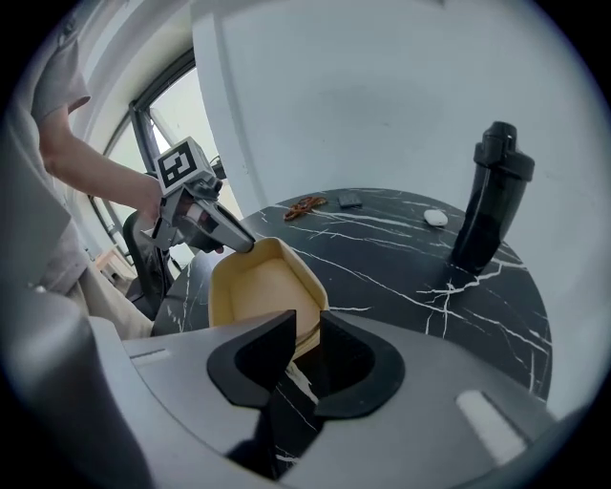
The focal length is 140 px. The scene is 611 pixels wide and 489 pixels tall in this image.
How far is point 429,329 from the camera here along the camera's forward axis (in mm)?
121

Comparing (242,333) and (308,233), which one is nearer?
(242,333)

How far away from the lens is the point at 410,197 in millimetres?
398

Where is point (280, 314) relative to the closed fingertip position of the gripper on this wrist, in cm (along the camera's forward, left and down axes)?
(-0.9, 1.2, 0.0)

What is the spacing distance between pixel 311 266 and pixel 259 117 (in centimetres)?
57.1

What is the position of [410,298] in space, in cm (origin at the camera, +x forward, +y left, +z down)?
(16.1, -13.7, 7.6)

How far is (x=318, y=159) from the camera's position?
0.51 m

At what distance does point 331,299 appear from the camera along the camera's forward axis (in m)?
0.19

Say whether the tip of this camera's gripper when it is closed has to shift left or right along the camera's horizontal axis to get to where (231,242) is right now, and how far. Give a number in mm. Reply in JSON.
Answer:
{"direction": "left", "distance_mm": 104}

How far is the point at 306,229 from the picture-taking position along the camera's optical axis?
35.4cm

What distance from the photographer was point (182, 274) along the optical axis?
30.1 centimetres

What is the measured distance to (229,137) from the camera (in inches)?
17.21

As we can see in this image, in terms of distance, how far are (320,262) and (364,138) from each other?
488 mm

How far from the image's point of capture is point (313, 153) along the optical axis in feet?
1.64

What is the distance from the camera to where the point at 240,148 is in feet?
1.53

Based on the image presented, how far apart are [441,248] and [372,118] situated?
48.5 centimetres

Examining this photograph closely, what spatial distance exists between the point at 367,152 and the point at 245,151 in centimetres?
46.6

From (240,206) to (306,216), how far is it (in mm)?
371

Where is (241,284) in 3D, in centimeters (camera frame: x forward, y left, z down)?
(20.6, 10.1, 6.6)

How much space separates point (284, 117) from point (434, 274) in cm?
62.4

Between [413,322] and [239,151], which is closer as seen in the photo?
[413,322]

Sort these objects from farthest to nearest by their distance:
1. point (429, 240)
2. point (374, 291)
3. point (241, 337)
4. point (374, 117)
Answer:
point (374, 117) > point (429, 240) > point (374, 291) > point (241, 337)

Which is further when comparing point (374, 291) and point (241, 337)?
point (374, 291)

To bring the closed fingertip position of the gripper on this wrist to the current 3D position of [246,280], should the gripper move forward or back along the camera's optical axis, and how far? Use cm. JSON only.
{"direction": "forward", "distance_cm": 10.3}

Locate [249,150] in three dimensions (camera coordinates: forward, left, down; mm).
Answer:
(502, 230, -366)

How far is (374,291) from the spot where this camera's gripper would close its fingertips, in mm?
128

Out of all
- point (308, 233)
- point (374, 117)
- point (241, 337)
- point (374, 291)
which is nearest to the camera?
point (241, 337)
